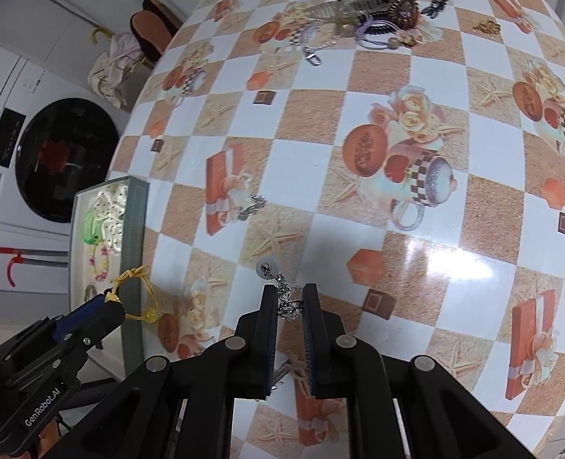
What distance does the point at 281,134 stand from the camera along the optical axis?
25.5 centimetres

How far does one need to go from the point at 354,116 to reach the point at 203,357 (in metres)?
0.23

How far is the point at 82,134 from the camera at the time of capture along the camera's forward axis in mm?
734

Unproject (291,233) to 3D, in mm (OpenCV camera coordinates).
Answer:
(8, 4, 235)

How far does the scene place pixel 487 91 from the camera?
6.72 inches

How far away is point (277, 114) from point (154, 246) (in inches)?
8.80

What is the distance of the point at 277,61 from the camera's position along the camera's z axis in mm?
275

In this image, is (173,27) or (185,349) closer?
(185,349)

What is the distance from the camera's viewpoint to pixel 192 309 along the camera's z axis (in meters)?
0.27

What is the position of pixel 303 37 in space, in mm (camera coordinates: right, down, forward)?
(26, -250, 267)

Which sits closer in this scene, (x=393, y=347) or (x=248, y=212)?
(x=393, y=347)

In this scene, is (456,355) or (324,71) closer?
(456,355)

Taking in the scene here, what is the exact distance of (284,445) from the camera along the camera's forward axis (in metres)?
0.20

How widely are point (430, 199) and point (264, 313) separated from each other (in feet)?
0.56

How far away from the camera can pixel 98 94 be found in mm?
717

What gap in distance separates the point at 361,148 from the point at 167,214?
0.787 ft

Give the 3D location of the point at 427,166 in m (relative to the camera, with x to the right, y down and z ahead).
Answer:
(0.125, -0.054, 0.193)

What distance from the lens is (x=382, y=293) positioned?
19.6 centimetres

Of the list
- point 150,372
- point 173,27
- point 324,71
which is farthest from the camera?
point 173,27

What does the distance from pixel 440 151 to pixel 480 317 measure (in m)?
0.15

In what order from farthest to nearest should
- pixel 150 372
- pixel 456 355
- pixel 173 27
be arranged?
pixel 173 27 → pixel 456 355 → pixel 150 372

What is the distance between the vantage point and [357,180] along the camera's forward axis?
21.7 cm

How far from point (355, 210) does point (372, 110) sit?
0.10 meters
